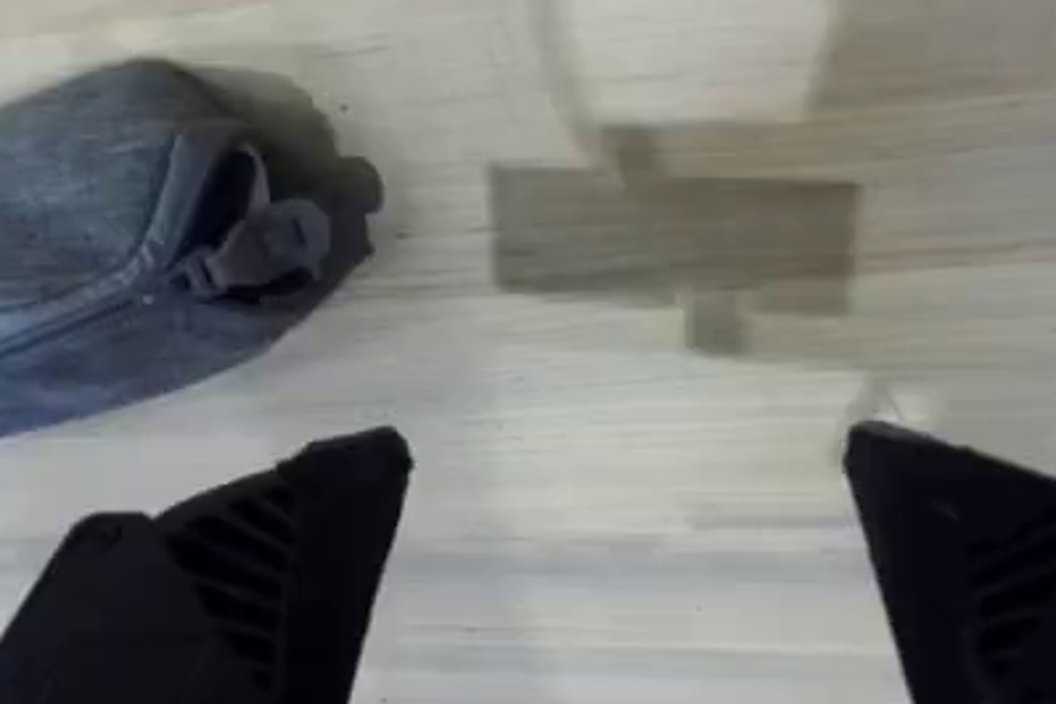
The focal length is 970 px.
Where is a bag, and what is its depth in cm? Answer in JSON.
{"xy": [14, 258], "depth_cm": 23.8}
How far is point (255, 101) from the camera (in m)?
0.279
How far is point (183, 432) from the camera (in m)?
0.346
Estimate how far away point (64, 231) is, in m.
0.240
